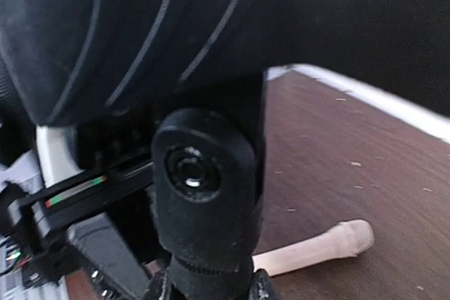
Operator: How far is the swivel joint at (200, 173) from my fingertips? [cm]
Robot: 5.9
